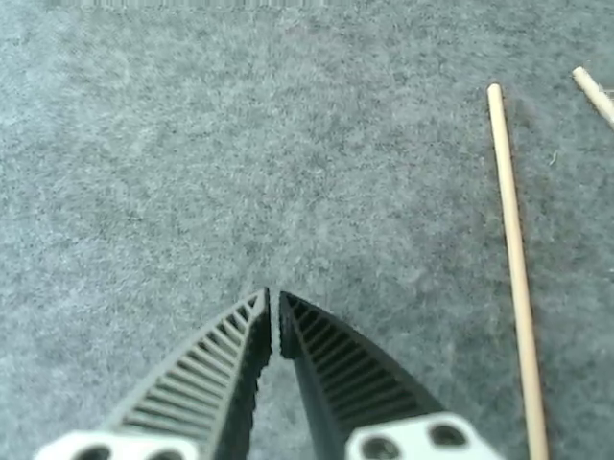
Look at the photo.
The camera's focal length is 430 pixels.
For pixel (43, 64) versus pixel (19, 368), the deeper object is pixel (43, 64).
The Euclidean distance from pixel (32, 341) to pixel (43, 64) measures 13.4 cm.
In this image, the depth of pixel (341, 83) is roughly 20.1 cm.
Between pixel (41, 268) and pixel (234, 62), the greater distance from the camera belongs to pixel (234, 62).
